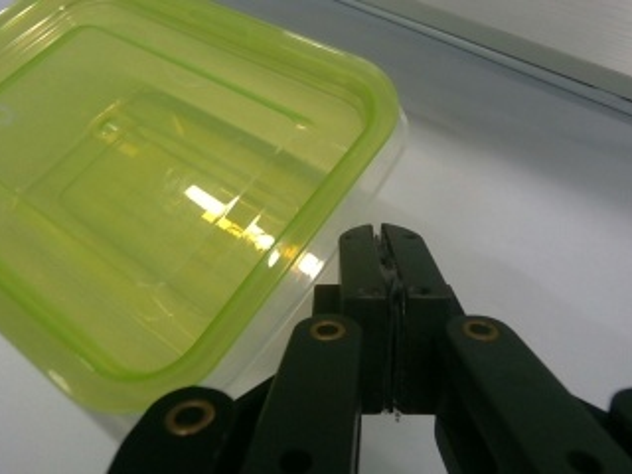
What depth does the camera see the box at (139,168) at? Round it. 19 cm
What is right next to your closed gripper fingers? A clear container with a green lid
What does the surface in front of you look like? It is a plain, smooth, pale white or grey surface.
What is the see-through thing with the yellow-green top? A plastic food container with a lid
